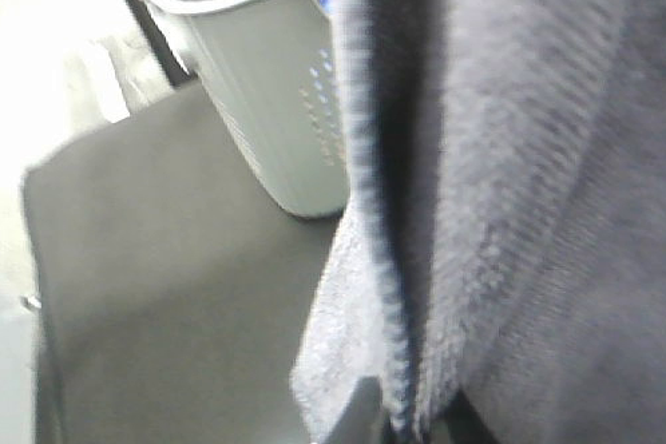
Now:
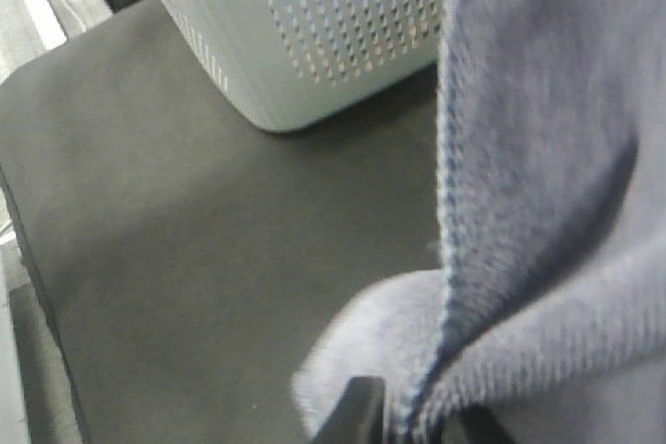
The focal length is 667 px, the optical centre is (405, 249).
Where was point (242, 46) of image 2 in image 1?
[274, 133]
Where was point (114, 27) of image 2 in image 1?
[163, 108]
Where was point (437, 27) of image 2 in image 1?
hidden
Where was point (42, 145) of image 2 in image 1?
[77, 216]
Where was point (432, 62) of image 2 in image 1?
hidden
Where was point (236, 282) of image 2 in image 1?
[244, 367]
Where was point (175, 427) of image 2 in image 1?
out of view
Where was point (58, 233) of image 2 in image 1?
[78, 304]
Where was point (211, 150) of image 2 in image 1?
[238, 231]
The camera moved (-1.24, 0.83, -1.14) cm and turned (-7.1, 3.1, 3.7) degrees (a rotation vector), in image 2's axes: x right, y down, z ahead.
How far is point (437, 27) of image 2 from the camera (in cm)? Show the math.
Same point in image 1: hidden, so can't triangulate
Depth by eye: about 53.0 cm
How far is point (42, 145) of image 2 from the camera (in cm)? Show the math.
Same point in image 1: (77, 216)
Lens distortion: small
Corrected for the turn = (77, 216) rotated by (7.1, -3.1, -3.7) degrees = (22, 154)
Parallax in x = 22 - 42 = -20 px
Pixels from centre = 22 - 405 = -383 px
Depth = (focal length * move right - pixels from centre * move ahead) / parallax = (667 * (-1.24) - (-383) * (-1.14)) / (-20) = (-827.08 - 436.62) / (-20) = -1263.7 / (-20) = 63.2 cm
